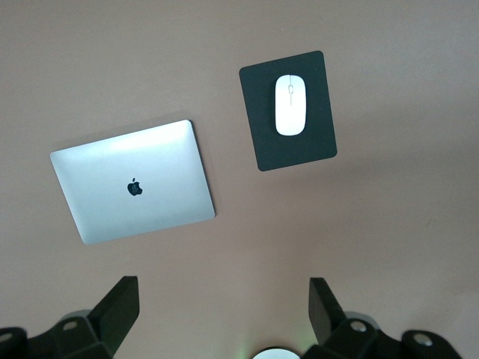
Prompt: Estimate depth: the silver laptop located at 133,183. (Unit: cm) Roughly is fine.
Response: 61cm

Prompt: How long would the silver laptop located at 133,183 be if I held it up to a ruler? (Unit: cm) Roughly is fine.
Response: 30cm

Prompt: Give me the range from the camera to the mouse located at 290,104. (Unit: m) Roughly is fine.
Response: 0.54m

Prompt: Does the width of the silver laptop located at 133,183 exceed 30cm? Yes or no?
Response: no

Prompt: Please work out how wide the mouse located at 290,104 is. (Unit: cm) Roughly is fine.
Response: 6cm

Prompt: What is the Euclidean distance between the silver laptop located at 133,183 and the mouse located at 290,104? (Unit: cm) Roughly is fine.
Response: 36cm

